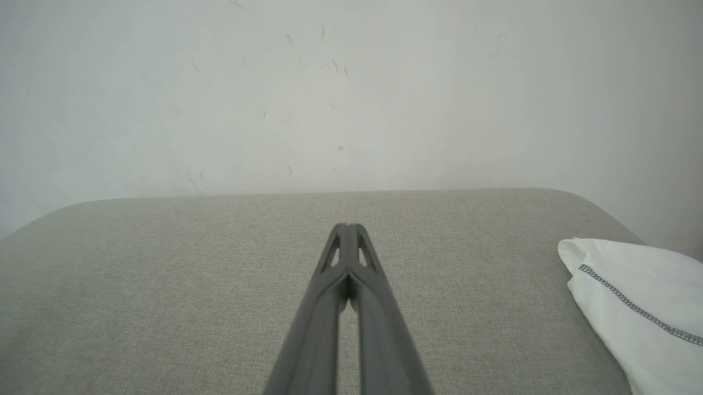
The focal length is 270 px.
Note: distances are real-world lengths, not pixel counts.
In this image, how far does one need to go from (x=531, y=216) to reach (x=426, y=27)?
0.350 metres

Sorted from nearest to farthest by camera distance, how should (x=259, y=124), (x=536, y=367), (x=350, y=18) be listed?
(x=536, y=367)
(x=350, y=18)
(x=259, y=124)

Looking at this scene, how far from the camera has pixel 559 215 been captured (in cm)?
38.9

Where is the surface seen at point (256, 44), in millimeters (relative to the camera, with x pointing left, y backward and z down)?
(174, -498, -283)

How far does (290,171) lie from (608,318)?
0.582 meters

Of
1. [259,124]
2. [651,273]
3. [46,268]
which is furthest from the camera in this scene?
[259,124]

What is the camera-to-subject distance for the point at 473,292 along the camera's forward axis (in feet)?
0.884

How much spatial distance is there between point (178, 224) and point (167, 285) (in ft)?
0.467

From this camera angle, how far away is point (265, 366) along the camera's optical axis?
0.220 metres

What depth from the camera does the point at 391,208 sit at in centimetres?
42.4

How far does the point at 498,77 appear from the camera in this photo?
483 millimetres

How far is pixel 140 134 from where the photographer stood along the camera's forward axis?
25.11 inches

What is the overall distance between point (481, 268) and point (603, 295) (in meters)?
0.104

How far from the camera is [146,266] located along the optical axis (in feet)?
1.091

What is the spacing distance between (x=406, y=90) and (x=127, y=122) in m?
0.642

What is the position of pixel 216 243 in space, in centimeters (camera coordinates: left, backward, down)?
(17.8, -36.2, 6.3)

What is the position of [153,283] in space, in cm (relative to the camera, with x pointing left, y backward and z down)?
(22.5, -30.6, 10.0)

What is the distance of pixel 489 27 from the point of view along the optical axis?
0.442 metres

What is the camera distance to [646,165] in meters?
0.534

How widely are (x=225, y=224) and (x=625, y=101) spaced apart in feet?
2.406

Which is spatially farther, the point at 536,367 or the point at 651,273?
the point at 651,273

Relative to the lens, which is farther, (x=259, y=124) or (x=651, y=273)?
(x=259, y=124)

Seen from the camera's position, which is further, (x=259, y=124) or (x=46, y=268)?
(x=259, y=124)
